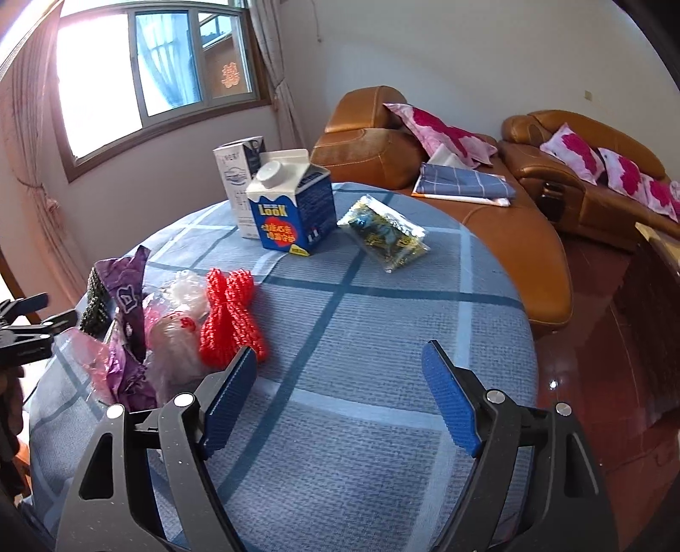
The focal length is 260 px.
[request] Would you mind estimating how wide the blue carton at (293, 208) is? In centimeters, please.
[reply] 9.6 centimeters
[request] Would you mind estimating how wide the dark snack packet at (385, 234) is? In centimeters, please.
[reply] 5.4 centimeters
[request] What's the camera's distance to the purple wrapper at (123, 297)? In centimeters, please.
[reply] 15.7 centimeters
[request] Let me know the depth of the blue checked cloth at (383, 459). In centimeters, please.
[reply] 11.1 centimeters
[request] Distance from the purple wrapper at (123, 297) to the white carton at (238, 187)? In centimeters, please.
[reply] 19.3 centimeters
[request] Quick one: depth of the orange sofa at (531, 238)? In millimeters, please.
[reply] 612 millimeters
